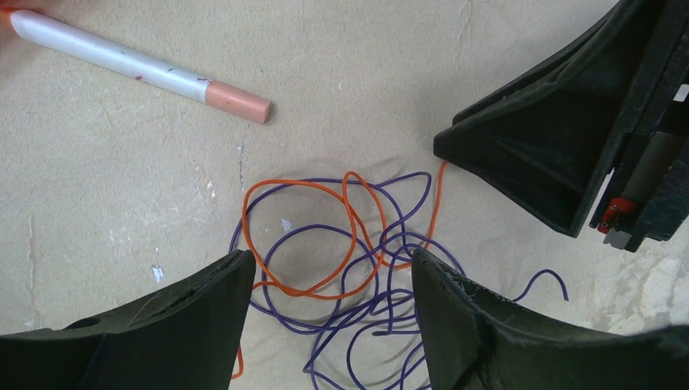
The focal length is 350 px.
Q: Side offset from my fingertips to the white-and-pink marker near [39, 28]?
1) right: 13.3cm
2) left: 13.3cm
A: 2) left: 13.3cm
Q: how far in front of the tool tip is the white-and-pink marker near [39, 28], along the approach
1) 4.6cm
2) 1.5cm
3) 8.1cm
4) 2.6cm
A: 3) 8.1cm
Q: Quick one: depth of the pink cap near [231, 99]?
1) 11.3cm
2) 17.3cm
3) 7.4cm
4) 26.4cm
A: 2) 17.3cm
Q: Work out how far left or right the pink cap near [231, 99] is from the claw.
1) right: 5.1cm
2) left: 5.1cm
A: 2) left: 5.1cm
